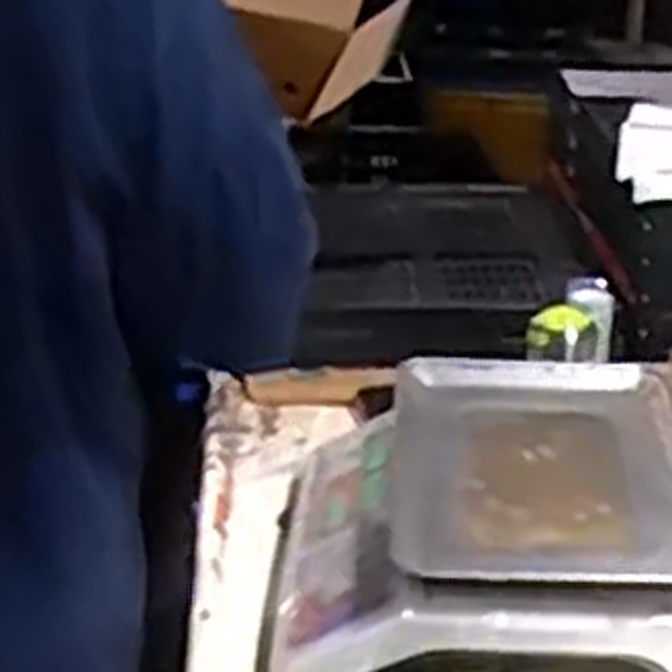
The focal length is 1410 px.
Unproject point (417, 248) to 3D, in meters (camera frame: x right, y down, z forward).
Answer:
(0.088, -0.094, 1.512)

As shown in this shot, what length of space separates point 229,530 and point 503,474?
0.804 feet

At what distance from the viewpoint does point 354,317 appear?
1407mm

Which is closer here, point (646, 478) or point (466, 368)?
point (646, 478)

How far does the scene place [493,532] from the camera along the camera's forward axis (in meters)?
1.01

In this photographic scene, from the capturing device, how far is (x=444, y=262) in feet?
4.91

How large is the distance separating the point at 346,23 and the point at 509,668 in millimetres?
1461

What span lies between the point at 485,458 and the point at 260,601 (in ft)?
0.68

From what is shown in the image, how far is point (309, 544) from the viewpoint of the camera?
1.10 m

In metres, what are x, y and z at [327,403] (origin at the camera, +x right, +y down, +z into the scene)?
(-0.007, 0.063, 1.335)

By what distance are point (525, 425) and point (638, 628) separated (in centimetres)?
22.1

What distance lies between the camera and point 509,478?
1.07 m

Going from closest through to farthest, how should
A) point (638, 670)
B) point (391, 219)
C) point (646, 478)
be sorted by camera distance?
1. point (638, 670)
2. point (646, 478)
3. point (391, 219)

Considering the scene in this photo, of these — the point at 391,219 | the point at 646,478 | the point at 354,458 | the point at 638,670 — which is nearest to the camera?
the point at 638,670

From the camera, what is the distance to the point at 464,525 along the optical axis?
101.5 cm

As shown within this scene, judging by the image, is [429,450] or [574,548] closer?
[574,548]

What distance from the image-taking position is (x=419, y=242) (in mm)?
1527

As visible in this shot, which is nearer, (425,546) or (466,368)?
(425,546)

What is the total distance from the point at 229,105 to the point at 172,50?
7.4 cm

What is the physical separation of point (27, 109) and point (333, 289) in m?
0.39

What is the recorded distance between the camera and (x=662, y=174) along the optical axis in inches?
52.89

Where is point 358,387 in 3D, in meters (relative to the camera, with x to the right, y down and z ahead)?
(0.022, 0.048, 1.352)

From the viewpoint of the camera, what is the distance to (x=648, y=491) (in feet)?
3.43
